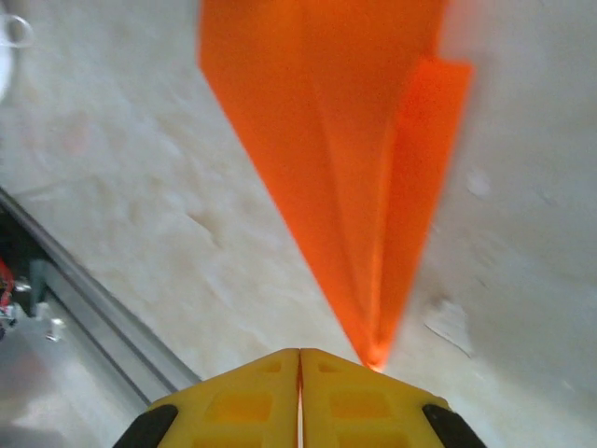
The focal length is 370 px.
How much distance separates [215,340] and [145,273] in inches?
2.43

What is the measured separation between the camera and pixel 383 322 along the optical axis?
124mm

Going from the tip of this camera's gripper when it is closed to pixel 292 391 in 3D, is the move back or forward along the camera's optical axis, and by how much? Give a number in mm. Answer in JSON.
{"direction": "back", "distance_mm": 25}

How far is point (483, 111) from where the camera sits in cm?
9.7

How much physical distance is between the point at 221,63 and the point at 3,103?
0.26 metres

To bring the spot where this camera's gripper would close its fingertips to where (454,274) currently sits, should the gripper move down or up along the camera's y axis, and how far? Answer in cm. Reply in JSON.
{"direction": "up", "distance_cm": 2.1}

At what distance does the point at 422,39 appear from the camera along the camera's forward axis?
103 mm

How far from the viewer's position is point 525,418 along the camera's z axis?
103 mm

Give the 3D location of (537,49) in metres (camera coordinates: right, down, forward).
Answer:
(0.058, -0.043, 0.088)

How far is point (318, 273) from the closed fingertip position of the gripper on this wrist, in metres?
0.05

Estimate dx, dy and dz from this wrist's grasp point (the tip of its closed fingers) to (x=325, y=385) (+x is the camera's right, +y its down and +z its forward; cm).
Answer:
(0.4, -0.5, -2.3)

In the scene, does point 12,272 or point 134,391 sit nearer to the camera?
point 134,391

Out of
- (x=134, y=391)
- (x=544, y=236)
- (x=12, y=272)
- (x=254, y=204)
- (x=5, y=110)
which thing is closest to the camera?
(x=544, y=236)

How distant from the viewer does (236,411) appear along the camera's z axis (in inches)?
2.83

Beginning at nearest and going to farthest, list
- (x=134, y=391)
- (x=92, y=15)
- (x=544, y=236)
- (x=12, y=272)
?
(x=544, y=236), (x=92, y=15), (x=134, y=391), (x=12, y=272)

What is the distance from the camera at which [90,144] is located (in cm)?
22.5

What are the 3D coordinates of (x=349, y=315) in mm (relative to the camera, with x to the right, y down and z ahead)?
(18, 32, 132)

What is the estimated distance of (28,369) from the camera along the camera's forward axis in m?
0.37

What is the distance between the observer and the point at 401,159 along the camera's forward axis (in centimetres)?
11.2

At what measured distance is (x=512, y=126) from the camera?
0.09 m

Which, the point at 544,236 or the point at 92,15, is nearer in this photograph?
the point at 544,236

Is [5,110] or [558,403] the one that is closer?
[558,403]

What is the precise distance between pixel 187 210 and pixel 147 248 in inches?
1.79

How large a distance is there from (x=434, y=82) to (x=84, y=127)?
0.695ft

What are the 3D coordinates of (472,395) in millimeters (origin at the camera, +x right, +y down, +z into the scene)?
(53, 51, 111)

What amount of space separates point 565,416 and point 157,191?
18.6 cm

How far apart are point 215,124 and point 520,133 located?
11.4 cm
